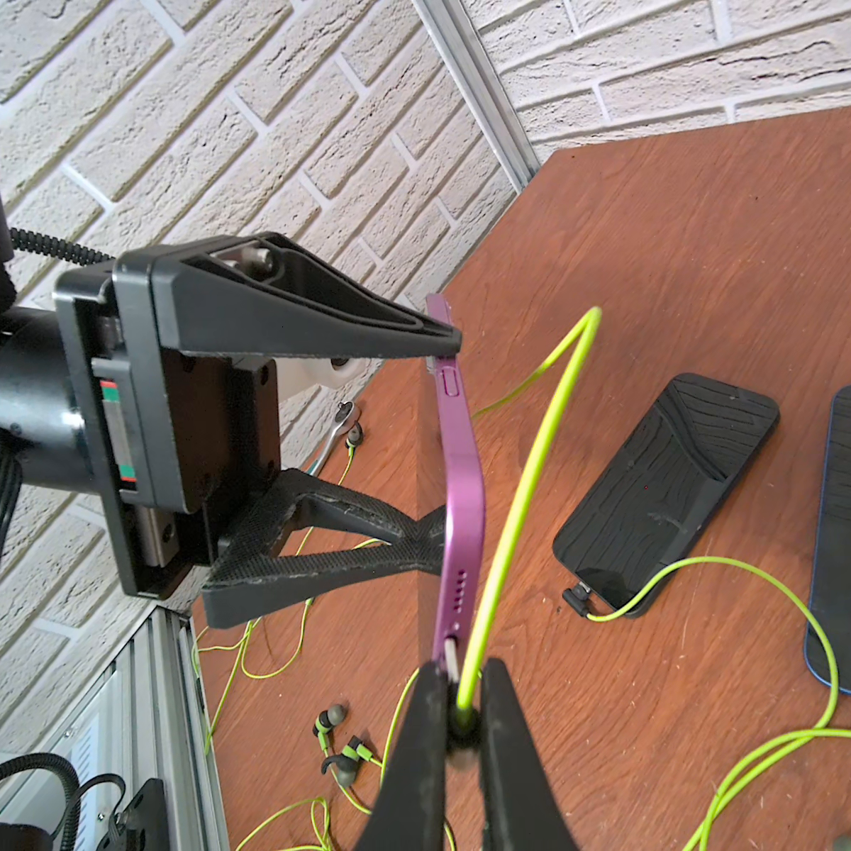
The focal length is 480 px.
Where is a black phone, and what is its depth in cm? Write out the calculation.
Position in the image: (642, 515)
Edges: (574, 609), (738, 387)
Apparent span = √((738 − 574)² + (609 − 387)²) = 276 px
Actual span ≈ 15.8 cm
Distance = focal length × actual span / apparent span = 480 × 15.8 / 276 = 27.5 cm
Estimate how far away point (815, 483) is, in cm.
24.4
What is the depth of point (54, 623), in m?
0.52
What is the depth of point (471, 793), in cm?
6.3
